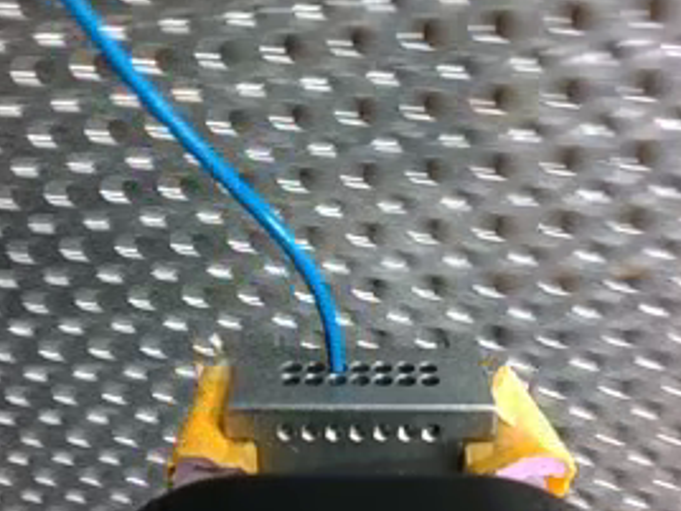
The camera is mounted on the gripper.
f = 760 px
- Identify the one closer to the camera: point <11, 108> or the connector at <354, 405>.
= connector at <354, 405>
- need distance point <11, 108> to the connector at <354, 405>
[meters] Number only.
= 0.181
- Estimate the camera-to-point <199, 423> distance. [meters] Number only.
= 0.127
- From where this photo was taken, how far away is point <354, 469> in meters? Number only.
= 0.125
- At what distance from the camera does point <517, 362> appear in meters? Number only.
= 0.256
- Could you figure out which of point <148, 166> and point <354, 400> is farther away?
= point <148, 166>
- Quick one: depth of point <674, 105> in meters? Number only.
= 0.214
